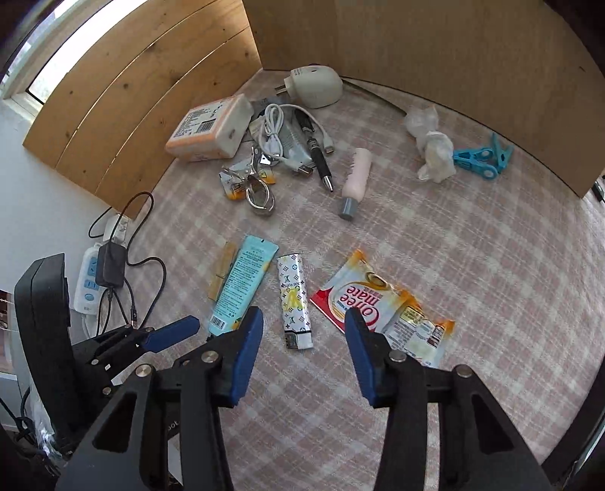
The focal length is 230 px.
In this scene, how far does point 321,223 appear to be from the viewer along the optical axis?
0.209 metres

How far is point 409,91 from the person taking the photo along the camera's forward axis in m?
0.220

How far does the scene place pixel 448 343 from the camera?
0.486ft

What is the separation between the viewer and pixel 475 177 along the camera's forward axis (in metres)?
0.174

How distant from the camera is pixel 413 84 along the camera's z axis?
0.674ft

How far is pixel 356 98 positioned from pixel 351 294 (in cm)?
23.7

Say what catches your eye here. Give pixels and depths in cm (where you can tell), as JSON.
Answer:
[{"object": "pen", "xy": [318, 155], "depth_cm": 22.2}, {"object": "white cable", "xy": [276, 132]}, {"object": "patterned lighter", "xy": [294, 302], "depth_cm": 18.8}, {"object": "orange-and-white box", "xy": [210, 130], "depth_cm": 23.0}, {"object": "pink bottle", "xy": [356, 181], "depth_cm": 19.2}]

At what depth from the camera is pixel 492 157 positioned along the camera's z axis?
16.8 cm

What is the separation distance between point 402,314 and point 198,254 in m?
0.216

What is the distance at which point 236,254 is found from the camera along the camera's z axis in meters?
0.225

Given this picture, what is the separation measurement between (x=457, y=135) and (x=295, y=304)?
9.68 inches

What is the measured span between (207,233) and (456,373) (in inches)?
10.10

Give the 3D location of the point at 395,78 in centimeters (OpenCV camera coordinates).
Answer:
(11.6, -21.8, 21.5)

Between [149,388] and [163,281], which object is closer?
[149,388]

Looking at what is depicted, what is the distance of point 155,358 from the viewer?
0.225 metres

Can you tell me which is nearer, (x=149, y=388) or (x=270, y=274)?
(x=149, y=388)

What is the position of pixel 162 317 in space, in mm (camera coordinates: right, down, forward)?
(-173, 80, 238)

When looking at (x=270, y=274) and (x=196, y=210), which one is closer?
(x=270, y=274)
